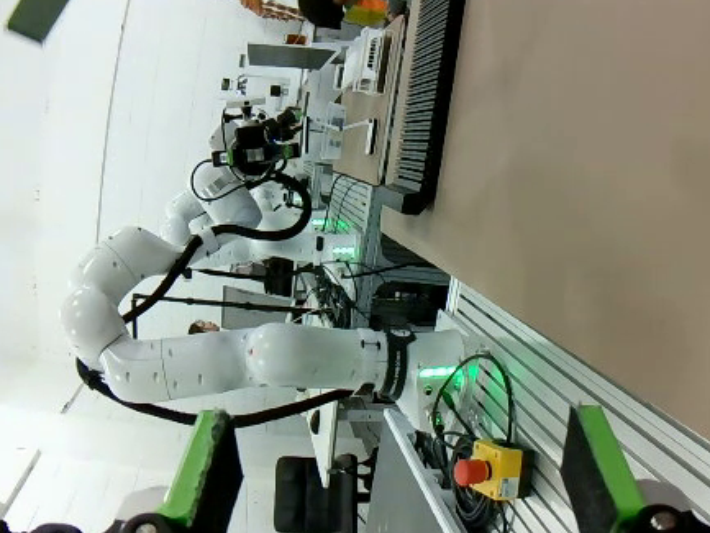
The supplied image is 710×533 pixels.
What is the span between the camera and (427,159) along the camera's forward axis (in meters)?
0.86

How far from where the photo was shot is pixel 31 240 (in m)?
4.69

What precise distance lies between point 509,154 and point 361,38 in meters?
1.96

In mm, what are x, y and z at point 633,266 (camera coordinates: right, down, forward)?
(205, 1, 402)

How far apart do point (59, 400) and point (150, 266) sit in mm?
4077

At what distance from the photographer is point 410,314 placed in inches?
101.39

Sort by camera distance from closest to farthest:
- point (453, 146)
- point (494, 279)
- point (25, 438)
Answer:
point (494, 279) < point (453, 146) < point (25, 438)

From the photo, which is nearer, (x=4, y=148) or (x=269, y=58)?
(x=269, y=58)

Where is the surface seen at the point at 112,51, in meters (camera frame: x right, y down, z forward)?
(-2.036, -1.769, 4.400)

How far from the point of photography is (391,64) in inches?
77.76

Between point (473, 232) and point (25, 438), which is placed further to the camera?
point (25, 438)

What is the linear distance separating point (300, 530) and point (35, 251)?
345.4 centimetres

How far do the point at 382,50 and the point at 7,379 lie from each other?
4.37 m

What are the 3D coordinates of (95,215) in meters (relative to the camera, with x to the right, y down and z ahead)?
(-2.243, -0.430, 4.753)

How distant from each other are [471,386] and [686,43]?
0.75 m

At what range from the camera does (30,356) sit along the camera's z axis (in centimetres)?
495.4

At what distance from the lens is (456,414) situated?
994 millimetres

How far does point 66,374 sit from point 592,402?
520.5 cm

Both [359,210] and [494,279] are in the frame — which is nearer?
[494,279]

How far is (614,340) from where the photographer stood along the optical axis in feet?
1.37

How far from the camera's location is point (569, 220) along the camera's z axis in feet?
1.63

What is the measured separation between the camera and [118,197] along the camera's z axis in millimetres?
4761

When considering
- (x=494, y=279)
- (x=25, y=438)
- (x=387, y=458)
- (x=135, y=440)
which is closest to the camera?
(x=494, y=279)
